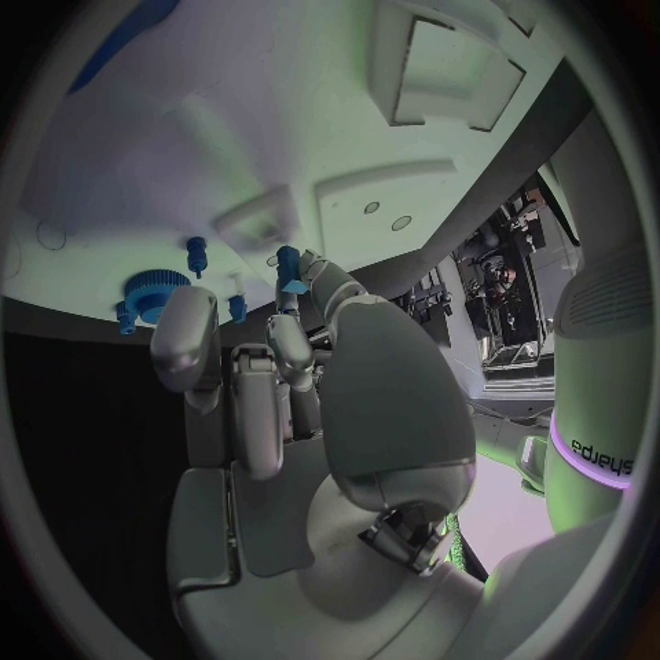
the spot at (x=332, y=222) depth from viewpoint: 130 millimetres
Euclidean distance the spot at (x=332, y=222) to the spot at (x=311, y=211): 18 millimetres
farther of the spot at (x=338, y=146) and the spot at (x=311, y=211): the spot at (x=311, y=211)
the spot at (x=275, y=195) depth from viewpoint: 95 millimetres
the spot at (x=391, y=160) distance from viewpoint: 96 millimetres
camera-to-spot at (x=301, y=140) distance: 72 millimetres
